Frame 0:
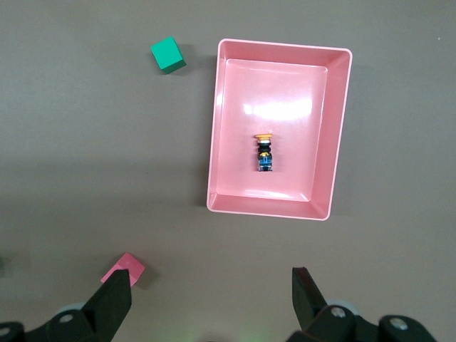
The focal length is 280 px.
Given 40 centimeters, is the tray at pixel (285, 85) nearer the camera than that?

No

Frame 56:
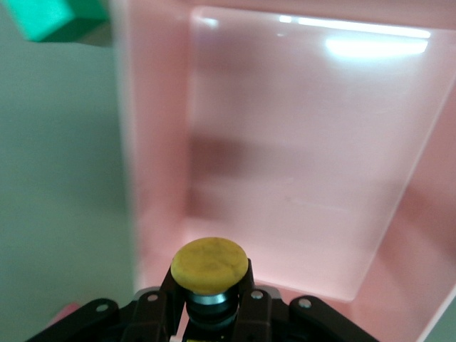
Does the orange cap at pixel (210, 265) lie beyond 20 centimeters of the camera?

No

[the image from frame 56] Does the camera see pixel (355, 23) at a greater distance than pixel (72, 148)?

No

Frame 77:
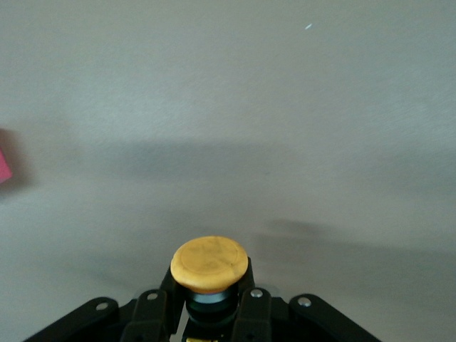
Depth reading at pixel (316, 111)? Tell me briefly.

Estimated at 20.2 centimeters.

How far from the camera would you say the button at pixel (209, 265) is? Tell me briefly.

Close to 13.8 centimeters.

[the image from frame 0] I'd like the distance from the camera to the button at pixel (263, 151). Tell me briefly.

It's about 58.4 centimeters away.

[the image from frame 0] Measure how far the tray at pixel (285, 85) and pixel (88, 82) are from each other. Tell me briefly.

Just about 43.2 centimeters.

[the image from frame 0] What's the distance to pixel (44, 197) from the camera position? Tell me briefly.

About 65.1 centimeters from the camera.

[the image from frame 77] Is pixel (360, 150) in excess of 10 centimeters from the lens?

Yes

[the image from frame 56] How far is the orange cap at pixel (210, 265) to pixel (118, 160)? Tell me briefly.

I get 22.9 centimeters.

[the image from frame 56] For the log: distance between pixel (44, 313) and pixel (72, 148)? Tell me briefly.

I get 38.7 centimeters.

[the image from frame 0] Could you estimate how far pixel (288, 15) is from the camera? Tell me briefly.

57.1 centimeters from the camera.

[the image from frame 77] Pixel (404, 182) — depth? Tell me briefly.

About 19.3 centimeters from the camera.

